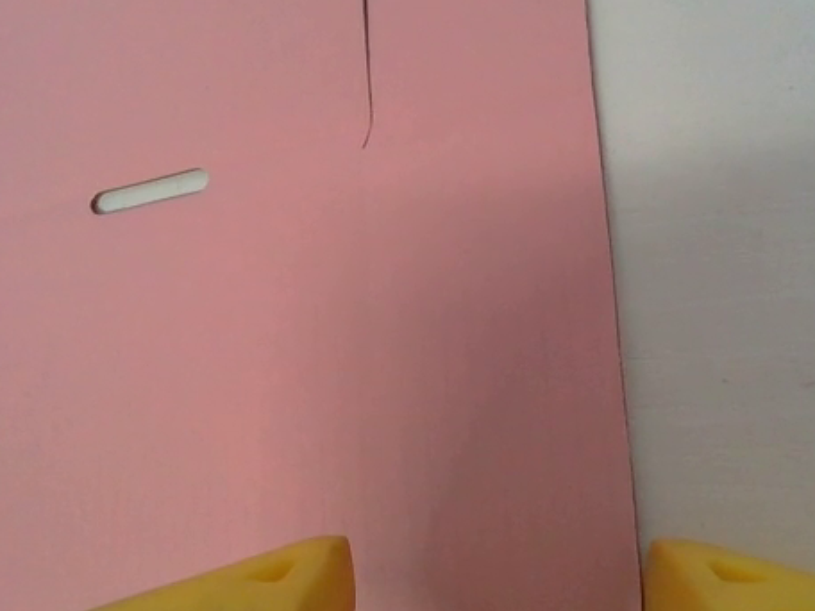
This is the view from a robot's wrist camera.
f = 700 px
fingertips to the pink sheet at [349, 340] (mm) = 42
